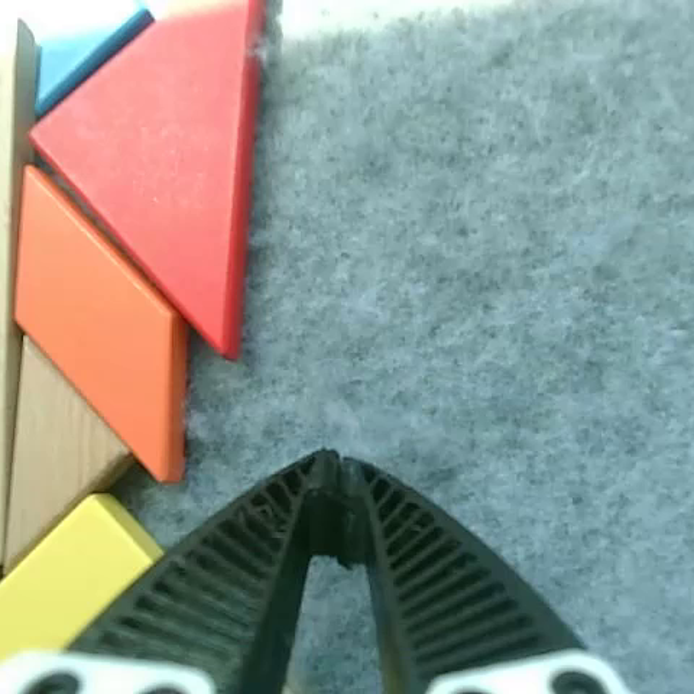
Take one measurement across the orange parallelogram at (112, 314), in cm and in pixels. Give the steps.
Actual size ≈ 2.5 cm
Endpoints: (56, 365), (149, 282)
Apparent size = √((149 − 56)² + (365 − 282)²) = 125 px
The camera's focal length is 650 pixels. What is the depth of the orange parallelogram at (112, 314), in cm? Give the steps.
Depth = focal length × actual size ÷ apparent size = 650 × 2.5 ÷ 125 = 13.0 cm
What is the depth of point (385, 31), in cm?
15.3
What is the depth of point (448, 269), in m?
0.14
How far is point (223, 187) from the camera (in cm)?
13.9
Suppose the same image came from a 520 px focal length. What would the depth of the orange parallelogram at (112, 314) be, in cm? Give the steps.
Depth = focal length × actual size ÷ apparent size = 520 × 2.5 ÷ 125 = 10.4 cm
